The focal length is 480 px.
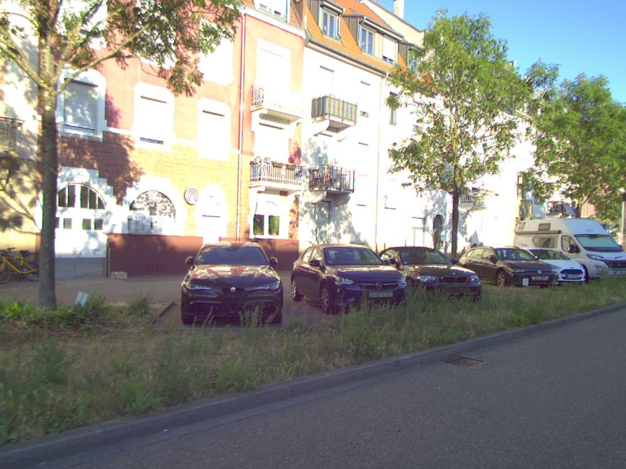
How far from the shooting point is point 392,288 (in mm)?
9488

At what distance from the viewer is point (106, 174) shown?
16.5 meters

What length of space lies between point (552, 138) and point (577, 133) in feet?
4.79

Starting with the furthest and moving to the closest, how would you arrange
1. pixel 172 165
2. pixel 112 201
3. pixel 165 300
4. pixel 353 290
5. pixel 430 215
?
pixel 430 215 → pixel 172 165 → pixel 112 201 → pixel 165 300 → pixel 353 290

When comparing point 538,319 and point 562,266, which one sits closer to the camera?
point 538,319

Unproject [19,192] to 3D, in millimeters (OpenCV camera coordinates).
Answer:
(-9383, -1311, 14496)

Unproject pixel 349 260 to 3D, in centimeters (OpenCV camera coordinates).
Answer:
(77, 54, 1049)

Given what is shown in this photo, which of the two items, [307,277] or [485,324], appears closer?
[485,324]

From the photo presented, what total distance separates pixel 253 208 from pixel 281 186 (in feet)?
5.63

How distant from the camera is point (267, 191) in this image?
21832mm

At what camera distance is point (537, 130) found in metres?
28.3

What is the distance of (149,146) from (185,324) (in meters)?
11.5

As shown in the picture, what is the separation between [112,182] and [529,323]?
13817 millimetres

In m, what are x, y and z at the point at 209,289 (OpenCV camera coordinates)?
(-1.73, 0.87, 7.78)

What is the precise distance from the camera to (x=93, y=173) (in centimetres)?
1622

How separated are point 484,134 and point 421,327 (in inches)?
409

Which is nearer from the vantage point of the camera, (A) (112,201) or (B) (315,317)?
(B) (315,317)

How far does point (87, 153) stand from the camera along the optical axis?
52.6 ft

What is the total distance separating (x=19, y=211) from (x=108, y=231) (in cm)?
303

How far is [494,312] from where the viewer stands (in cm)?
897

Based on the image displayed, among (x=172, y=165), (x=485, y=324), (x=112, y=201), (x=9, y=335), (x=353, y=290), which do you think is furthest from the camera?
(x=172, y=165)

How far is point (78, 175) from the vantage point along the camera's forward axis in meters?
15.8

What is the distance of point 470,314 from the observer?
30.9 feet
